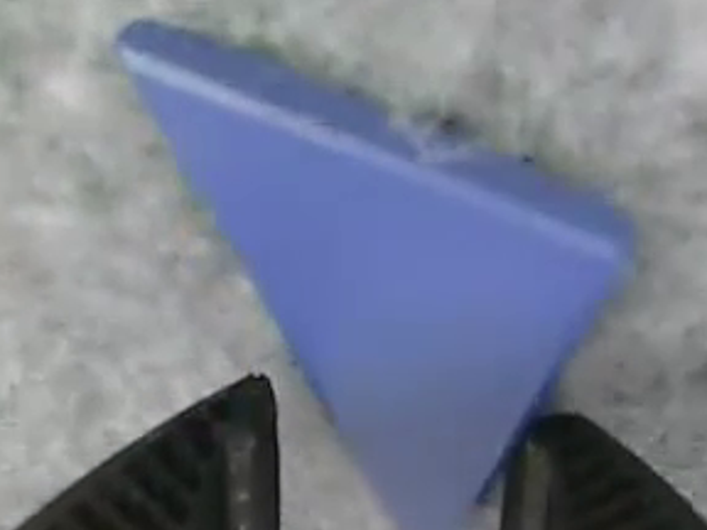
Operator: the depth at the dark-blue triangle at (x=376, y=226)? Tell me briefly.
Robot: From where the picture was taken, the dark-blue triangle at (x=376, y=226) is about 10.1 centimeters away.
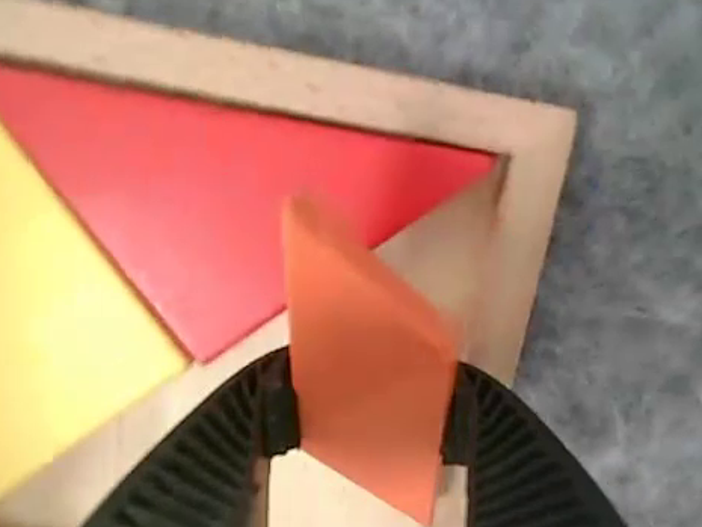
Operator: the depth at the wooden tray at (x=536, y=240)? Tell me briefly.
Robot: From where the picture was taken, the wooden tray at (x=536, y=240) is about 12.5 centimeters away.
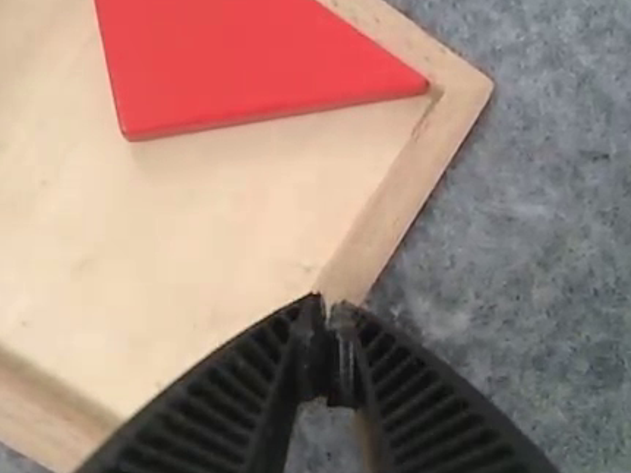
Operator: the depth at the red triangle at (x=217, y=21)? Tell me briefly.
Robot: From where the picture was taken, the red triangle at (x=217, y=21) is about 14.7 centimeters away.
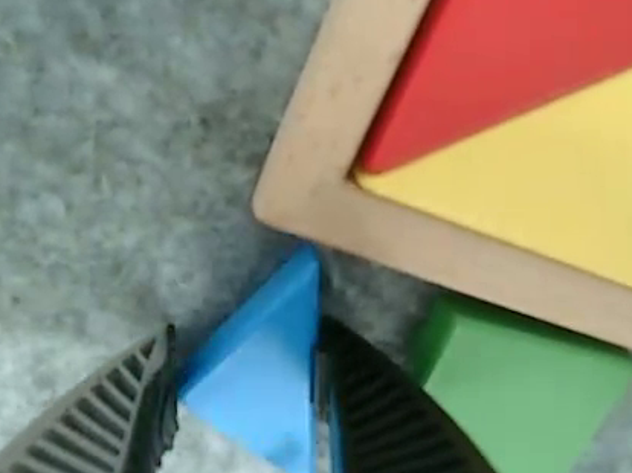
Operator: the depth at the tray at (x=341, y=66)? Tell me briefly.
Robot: From where the picture was taken, the tray at (x=341, y=66) is about 9.1 centimeters away.
